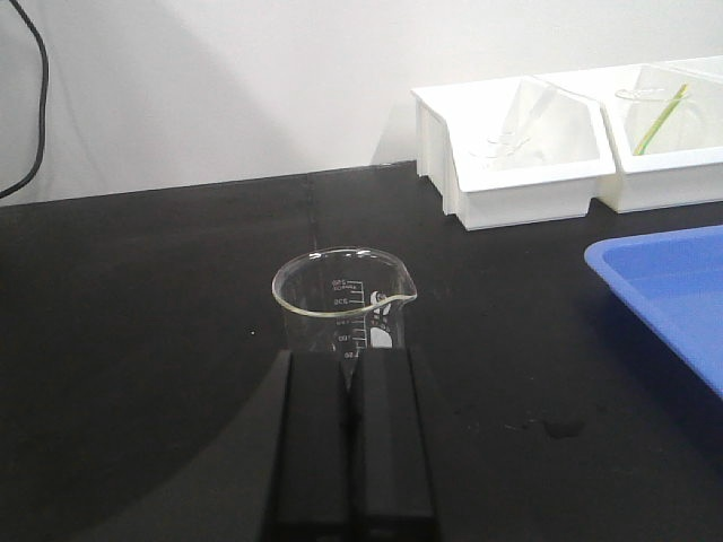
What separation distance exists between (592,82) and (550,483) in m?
0.595

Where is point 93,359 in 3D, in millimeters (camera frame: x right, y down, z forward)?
(-204, 87, 444)

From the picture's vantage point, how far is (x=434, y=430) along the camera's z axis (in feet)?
0.286

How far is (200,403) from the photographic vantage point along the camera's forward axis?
1.270ft

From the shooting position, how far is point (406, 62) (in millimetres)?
772

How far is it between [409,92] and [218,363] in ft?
1.677

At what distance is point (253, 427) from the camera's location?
3.42 inches

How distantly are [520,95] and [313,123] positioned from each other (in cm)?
28.1

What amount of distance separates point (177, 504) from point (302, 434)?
0.080ft

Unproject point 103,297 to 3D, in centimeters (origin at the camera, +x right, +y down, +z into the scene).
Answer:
(-23.5, 4.6, 53.2)

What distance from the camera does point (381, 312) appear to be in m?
0.308

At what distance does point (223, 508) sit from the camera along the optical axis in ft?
0.220

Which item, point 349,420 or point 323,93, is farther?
point 323,93

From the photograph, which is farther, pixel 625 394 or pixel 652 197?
pixel 652 197

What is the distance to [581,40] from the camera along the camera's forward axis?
784 millimetres

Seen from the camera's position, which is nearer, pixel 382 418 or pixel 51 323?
pixel 382 418

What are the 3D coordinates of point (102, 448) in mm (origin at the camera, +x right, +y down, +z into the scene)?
(-157, 126, 356)

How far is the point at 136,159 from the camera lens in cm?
79.1

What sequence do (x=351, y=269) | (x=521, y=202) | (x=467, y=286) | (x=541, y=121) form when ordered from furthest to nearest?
(x=541, y=121) > (x=521, y=202) > (x=467, y=286) > (x=351, y=269)

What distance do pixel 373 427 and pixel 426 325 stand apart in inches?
14.37

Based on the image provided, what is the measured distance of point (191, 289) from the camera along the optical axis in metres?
0.532

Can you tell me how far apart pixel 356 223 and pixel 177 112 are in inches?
12.48

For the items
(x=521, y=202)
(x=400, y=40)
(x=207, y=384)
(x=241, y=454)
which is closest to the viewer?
(x=241, y=454)
